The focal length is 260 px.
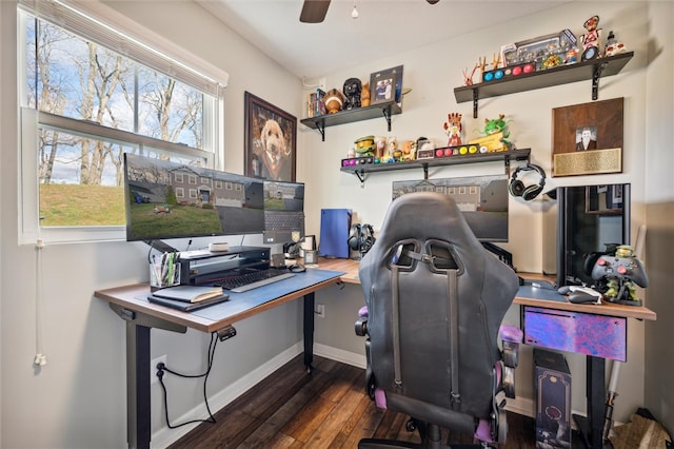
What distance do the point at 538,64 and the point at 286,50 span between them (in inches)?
71.7

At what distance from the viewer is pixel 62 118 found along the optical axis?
1215mm

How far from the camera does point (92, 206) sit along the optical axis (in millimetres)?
1321

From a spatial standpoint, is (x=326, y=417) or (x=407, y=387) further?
(x=326, y=417)

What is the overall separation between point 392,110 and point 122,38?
1782mm

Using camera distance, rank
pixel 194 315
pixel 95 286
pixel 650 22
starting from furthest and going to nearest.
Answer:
pixel 650 22 → pixel 95 286 → pixel 194 315

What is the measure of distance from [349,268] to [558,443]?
149 centimetres

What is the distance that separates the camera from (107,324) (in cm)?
131

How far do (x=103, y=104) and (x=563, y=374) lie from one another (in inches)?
113

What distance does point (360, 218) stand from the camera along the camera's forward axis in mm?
2410

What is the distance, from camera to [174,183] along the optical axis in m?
1.34

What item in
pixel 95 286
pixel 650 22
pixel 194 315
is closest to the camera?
pixel 194 315

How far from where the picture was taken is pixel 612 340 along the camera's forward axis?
1180 mm

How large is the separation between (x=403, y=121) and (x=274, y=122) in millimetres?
1133

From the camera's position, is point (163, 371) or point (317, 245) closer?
point (163, 371)

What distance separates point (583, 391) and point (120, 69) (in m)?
3.37

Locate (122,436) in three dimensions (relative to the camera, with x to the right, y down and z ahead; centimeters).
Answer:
(-111, 110, 135)

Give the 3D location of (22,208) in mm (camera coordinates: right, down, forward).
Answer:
(-1298, -67, 1080)

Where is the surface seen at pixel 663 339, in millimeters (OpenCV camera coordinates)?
(1738, 613, 1391)

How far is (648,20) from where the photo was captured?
4.98 ft

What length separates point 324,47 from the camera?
2145 millimetres

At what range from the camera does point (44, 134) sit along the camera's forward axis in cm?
119

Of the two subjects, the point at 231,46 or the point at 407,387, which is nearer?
the point at 407,387
